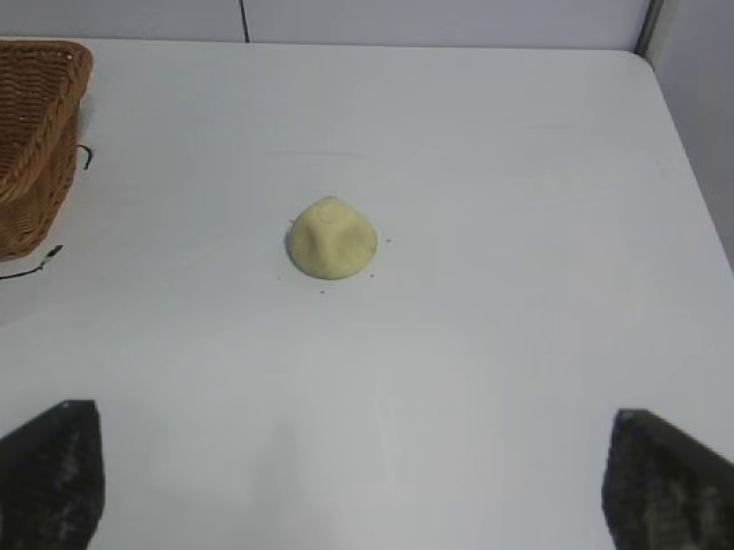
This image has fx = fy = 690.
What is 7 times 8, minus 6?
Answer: It's 50.
I wonder if point (711, 91) is further away from the camera than the point @ (335, 239). Write 1 for yes and 0 for no.
Answer: 1
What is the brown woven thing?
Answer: It is a wicker basket, only partly in view.
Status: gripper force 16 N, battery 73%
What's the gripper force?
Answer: The gripper force is 16 N.
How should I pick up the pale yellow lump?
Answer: Close the gripper gently around its sides and lift slowly, as it may be soft or crumbly.
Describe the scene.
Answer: A pale yellow, rounded lump sits on a white tabletop with a few dark specks around it. Part of a brown wicker basket shows at the left edge, with thin dark strands near it. Two dark gripper fingers appear in the lower corners.
